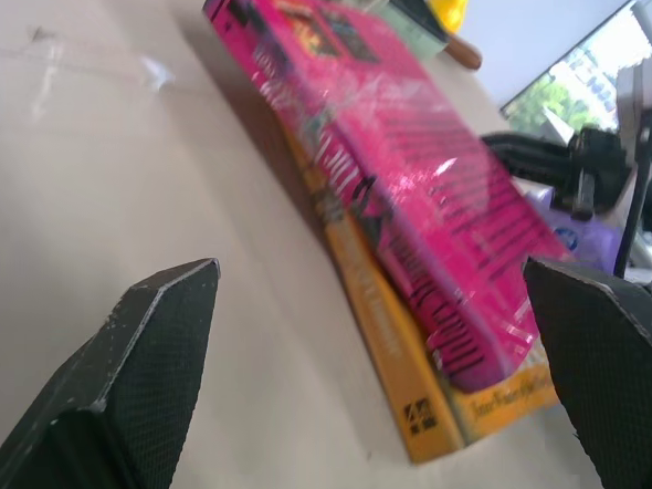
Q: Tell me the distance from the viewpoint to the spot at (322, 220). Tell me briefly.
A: About 0.233 meters.
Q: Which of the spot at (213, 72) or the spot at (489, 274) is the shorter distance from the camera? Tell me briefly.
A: Closer: the spot at (489, 274)
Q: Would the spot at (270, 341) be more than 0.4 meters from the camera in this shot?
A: No
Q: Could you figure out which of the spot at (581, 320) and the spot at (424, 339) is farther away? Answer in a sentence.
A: The spot at (424, 339) is further.
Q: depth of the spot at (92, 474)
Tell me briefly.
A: 0.057 meters, roughly.
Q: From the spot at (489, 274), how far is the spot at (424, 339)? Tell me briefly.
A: Close to 0.043 meters.
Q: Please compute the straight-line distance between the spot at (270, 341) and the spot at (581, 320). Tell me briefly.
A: Looks like 0.118 meters.
